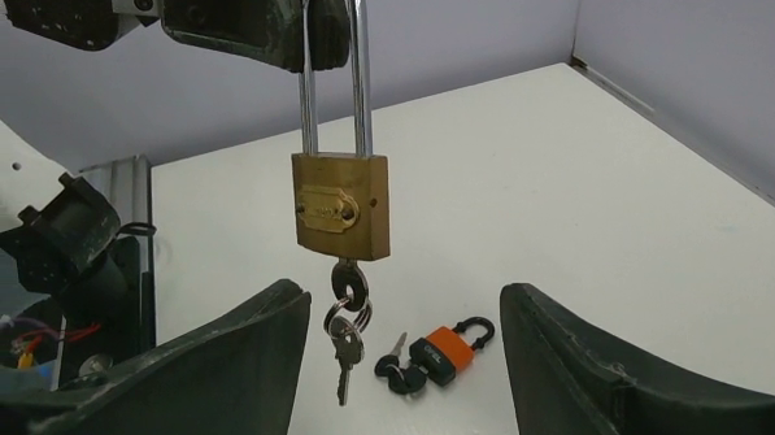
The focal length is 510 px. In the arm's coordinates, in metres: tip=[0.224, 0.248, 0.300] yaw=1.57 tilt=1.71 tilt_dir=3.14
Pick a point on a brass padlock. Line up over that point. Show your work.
Brass padlock: at (342, 188)
Spot straight below the gripper: (403, 291)
Gap right in the picture ≈ -0.014 m
Gap up in the picture ≈ 0.006 m
Picture right, in the arm's axes = (cos(yaw), sin(yaw)) = (cos(1.57), sin(1.57)) = (0.001, 1.000)
Picture up, in the arm's axes = (-sin(yaw), cos(yaw)) = (-1.000, 0.001)
Move = gap right × picture right + gap up × picture up = -0.014 × (0.001, 1.000) + 0.006 × (-1.000, 0.001) = (-0.006, -0.014) m
Goal = tip + move = (0.224, 0.248) + (-0.006, -0.014) = (0.218, 0.234) m
Distance to move = √((-0.006)² + (-0.014)²) = 0.015 m
Already lined up (within 0.02 m)? 0.015 < 0.02, so yes
